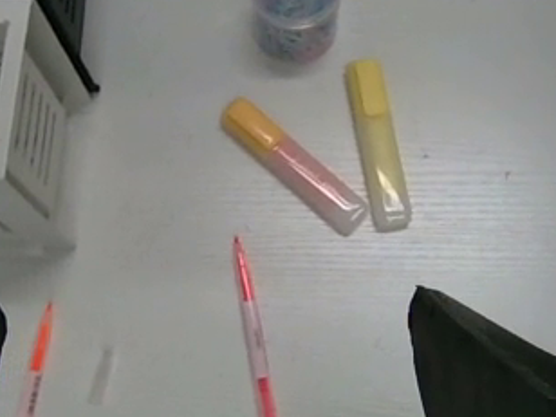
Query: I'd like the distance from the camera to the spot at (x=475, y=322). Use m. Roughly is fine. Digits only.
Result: 0.12
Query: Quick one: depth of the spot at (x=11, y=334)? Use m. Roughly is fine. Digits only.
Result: 0.45
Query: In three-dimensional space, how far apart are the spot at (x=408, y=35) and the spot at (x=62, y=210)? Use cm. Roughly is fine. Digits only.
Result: 27
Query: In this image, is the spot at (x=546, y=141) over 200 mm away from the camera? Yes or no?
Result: yes
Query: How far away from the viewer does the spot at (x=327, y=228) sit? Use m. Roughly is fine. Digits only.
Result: 0.47
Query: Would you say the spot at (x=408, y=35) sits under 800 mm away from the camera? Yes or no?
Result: yes
